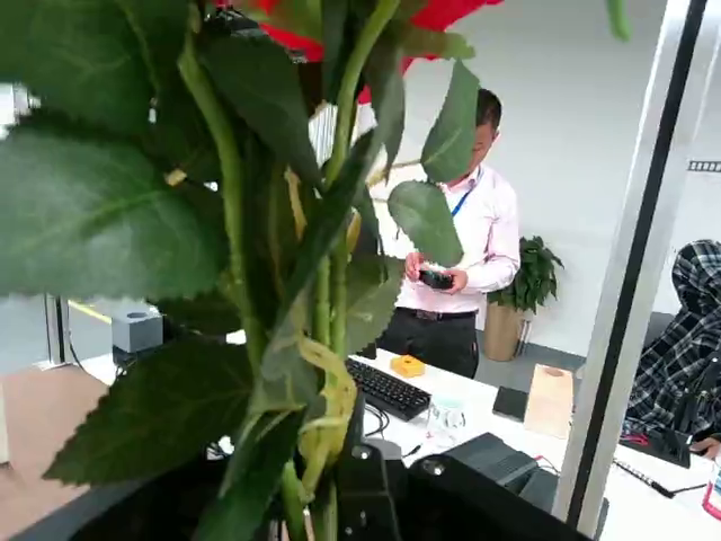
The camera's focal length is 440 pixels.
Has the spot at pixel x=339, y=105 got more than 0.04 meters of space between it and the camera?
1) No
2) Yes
2
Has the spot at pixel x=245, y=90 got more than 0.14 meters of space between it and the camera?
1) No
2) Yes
1
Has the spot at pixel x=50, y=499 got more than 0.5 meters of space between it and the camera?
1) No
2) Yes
2
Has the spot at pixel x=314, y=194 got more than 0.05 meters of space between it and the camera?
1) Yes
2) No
1
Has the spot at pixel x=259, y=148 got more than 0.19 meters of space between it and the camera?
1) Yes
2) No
2
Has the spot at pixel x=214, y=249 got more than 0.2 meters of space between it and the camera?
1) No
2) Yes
1
